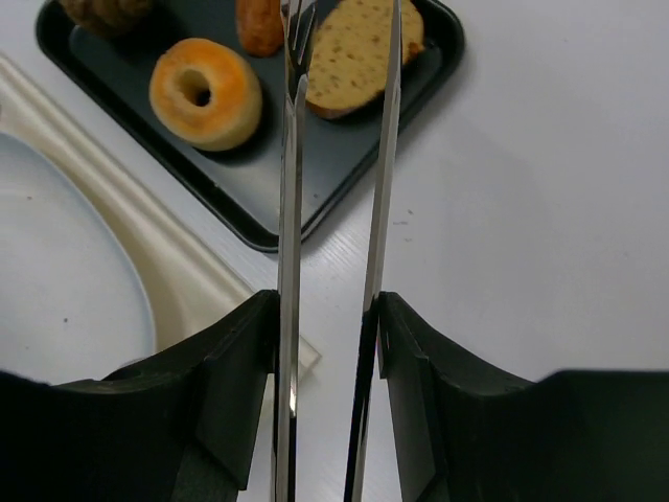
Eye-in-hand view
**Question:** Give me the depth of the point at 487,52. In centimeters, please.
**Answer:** 32.6

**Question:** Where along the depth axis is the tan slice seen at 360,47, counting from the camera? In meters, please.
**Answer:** 0.319

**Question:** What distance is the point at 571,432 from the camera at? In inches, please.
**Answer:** 1.3

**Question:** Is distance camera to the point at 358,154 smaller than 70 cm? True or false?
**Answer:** true

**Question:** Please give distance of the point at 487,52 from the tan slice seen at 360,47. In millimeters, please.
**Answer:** 103

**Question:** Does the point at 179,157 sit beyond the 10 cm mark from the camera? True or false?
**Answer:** true

